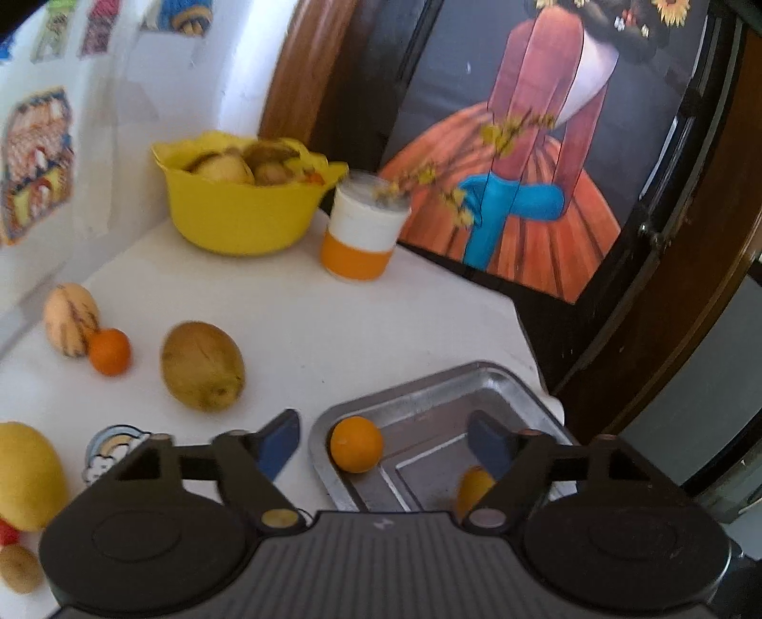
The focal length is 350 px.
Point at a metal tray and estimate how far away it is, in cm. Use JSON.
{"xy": [419, 417], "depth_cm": 26.5}
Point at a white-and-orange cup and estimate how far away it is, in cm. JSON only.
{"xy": [366, 224], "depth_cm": 34.2}
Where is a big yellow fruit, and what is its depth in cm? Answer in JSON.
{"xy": [202, 364], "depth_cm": 18.6}
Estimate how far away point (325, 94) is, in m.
0.400
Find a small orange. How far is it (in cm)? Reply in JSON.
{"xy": [355, 439], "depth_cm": 20.2}
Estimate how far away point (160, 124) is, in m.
0.277
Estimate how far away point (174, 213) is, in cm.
30.6
